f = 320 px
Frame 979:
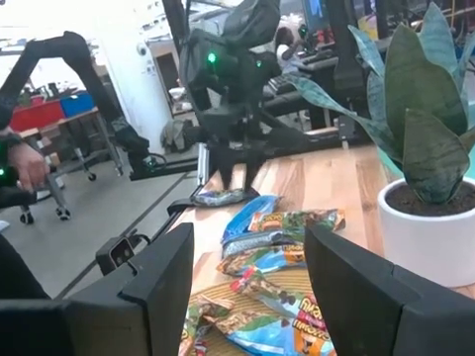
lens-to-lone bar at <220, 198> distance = 60.0 cm.
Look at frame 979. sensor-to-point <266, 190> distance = 61.6 cm.
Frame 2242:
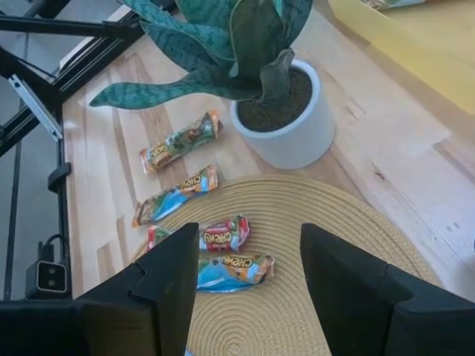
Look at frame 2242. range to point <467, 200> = 27.9 cm.
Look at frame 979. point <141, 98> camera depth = 461.3 cm.
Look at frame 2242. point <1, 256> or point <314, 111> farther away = Point <1, 256>.
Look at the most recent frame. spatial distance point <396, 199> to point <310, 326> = 14.0 cm.
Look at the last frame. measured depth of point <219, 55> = 24.0 cm.
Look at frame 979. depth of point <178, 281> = 8.1 cm.
